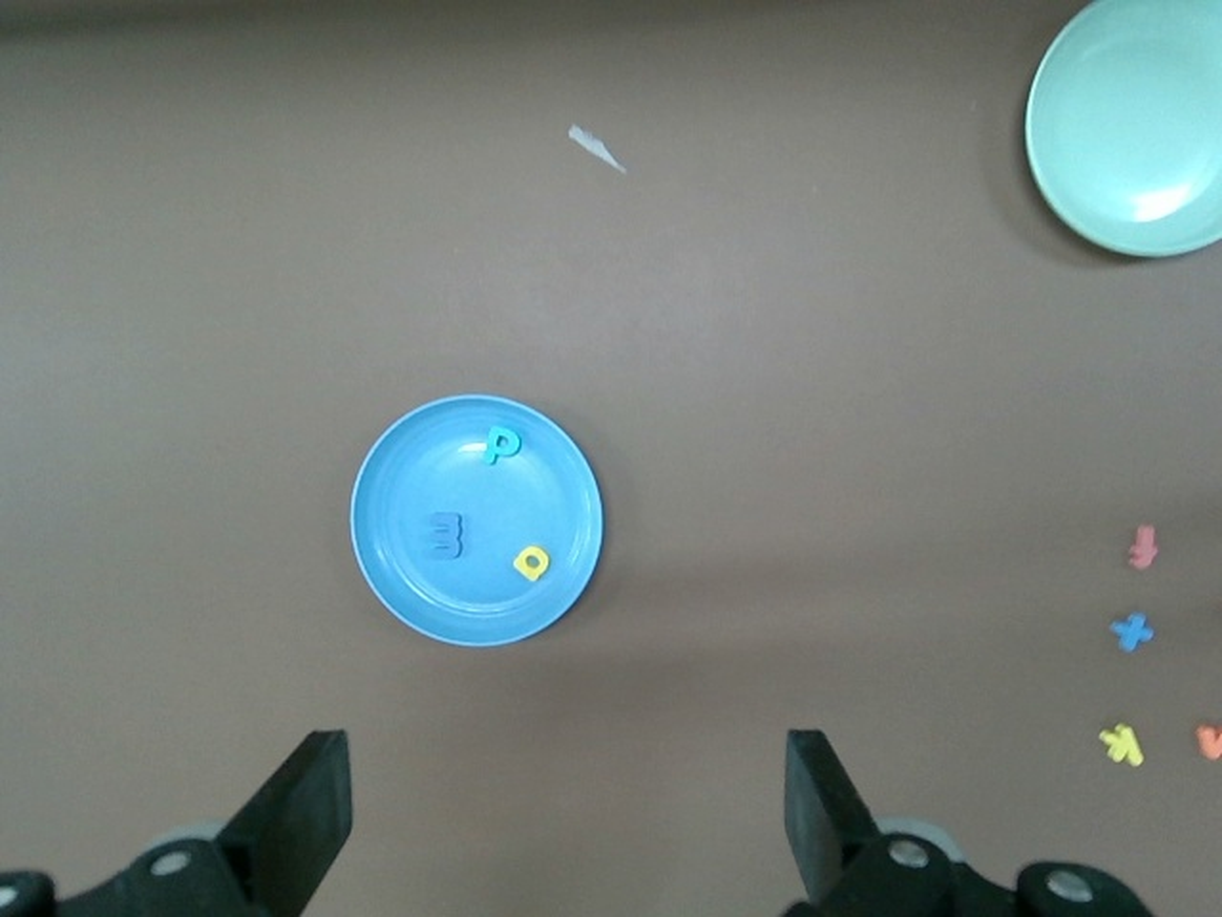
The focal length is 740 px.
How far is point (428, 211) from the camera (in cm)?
58.4
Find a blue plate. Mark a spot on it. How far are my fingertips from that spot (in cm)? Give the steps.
Where the fingertips would meet: pixel (570, 746), depth ≈ 16.4 cm
Blue plate: pixel (478, 507), depth ≈ 59.4 cm
Forward = object depth - fingertip depth = 59.4 - 16.4 = 43.0 cm
Right of the fingertips ≈ -10.1 cm
Down from the fingertips ≈ -3.0 cm
Total distance = √(forward² + right² + down²) = √(43.0² + (-10.1)² + (-3.0)²) = 44.3 cm
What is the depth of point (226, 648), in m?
0.612
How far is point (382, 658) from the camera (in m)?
0.609
